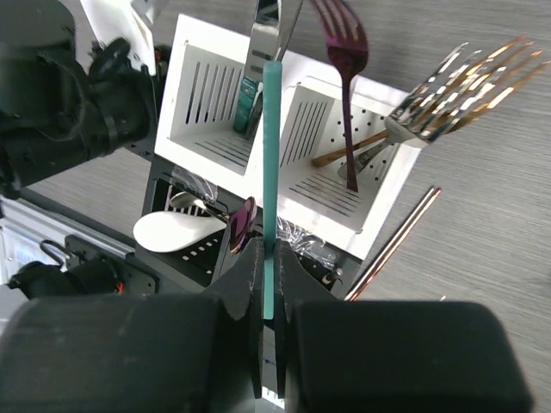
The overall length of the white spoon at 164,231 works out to 7.3 centimetres.
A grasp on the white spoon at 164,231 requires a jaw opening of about 3.4 centimetres.
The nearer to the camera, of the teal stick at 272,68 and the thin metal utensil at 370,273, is the teal stick.
